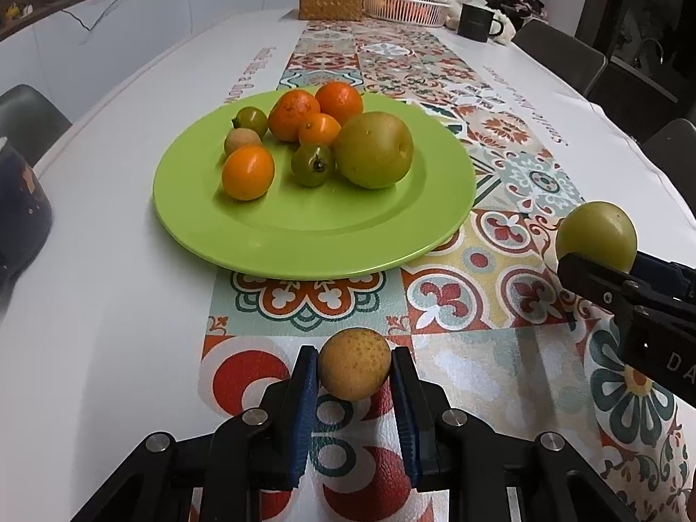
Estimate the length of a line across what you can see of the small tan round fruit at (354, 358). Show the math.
Real size ≈ 2.7 cm
Edge pixels: (344, 400), (363, 327)
Size in the image = √((363 - 344)² + (400 - 327)²) = 75 px
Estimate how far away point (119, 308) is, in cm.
14.9
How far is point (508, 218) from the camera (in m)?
0.214
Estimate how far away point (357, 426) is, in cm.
12.7
